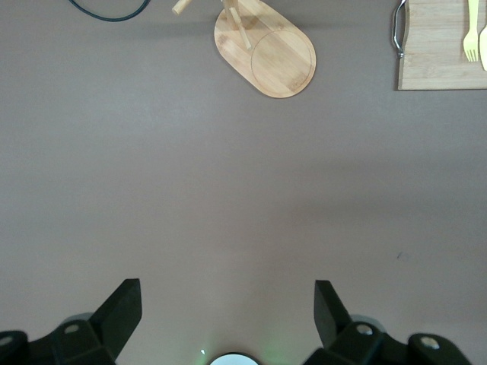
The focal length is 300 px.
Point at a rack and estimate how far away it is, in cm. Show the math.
Pixel: (282, 52)
Edge pixels: (238, 72), (285, 18)
Size in pixels = sqrt((285 - 238)^2 + (72 - 18)^2) = 72 px
Physical size ≈ 13.6 cm
Depth = focal length * physical size / size in pixels = 300 * 13.6 / 72 = 56.7 cm
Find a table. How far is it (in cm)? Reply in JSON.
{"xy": [227, 300], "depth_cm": 69.3}
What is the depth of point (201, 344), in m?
0.72
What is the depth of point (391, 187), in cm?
63.5
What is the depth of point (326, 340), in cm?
12.6
